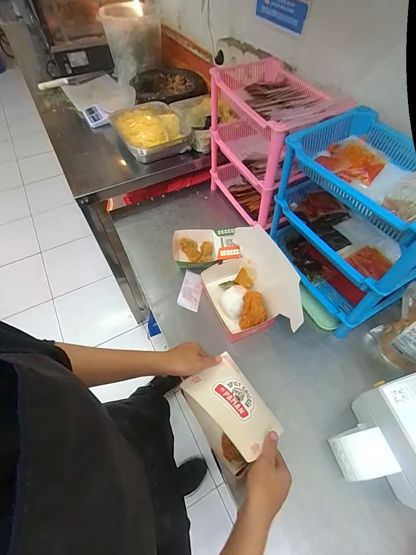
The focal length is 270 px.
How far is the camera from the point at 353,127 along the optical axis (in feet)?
1.73

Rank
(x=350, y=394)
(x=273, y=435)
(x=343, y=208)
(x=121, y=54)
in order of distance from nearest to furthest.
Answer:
(x=273, y=435), (x=350, y=394), (x=343, y=208), (x=121, y=54)

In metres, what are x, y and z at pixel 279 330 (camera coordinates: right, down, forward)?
(0.166, 0.124, 0.624)

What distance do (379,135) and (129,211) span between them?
0.70 m

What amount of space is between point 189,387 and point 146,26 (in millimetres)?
1523

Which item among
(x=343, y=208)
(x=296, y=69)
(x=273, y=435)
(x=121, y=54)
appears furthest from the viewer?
(x=121, y=54)

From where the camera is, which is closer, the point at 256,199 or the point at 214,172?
the point at 256,199

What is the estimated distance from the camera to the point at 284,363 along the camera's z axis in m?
0.60

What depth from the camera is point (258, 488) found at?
1.164 feet

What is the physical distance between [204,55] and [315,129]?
34.67 inches

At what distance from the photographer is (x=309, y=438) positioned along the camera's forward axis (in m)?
0.52

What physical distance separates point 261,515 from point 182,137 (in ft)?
3.06

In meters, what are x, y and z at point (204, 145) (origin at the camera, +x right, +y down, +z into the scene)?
(-0.011, -0.436, 0.886)

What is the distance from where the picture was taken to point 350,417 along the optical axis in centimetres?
53.0

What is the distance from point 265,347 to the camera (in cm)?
61.6

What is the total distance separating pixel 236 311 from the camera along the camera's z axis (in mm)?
636

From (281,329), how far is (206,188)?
0.56 m

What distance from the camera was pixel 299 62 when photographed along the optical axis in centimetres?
72.3

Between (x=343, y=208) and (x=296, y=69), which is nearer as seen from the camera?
(x=343, y=208)

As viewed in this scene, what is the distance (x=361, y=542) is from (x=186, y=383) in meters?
0.37

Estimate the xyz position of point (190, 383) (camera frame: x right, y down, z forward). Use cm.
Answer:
(-3.2, 18.7, 47.3)

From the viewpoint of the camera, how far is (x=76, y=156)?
954mm
